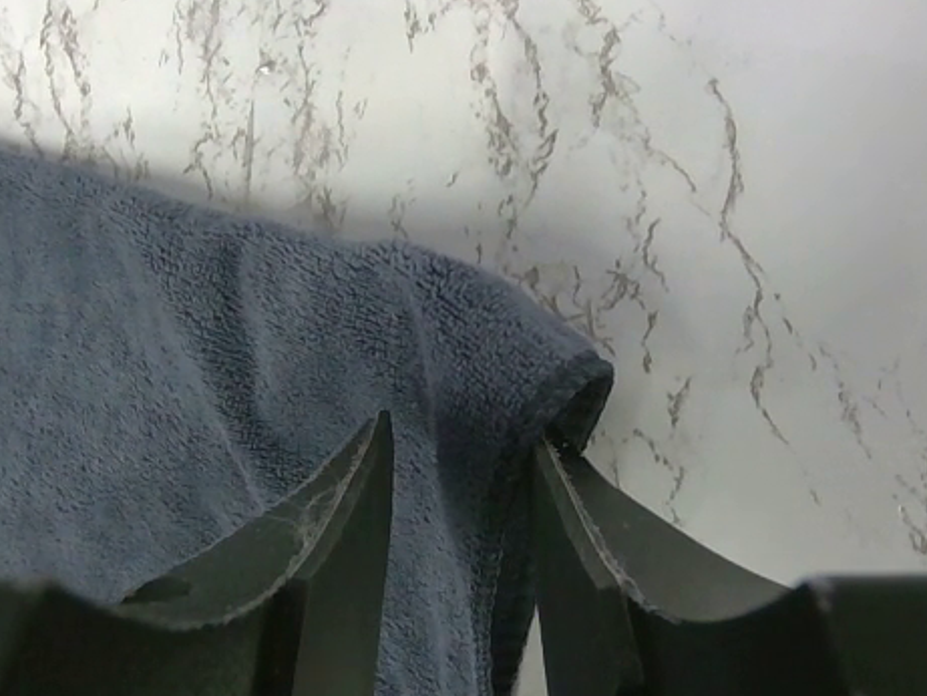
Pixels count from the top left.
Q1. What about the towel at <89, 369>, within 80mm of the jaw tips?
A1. no

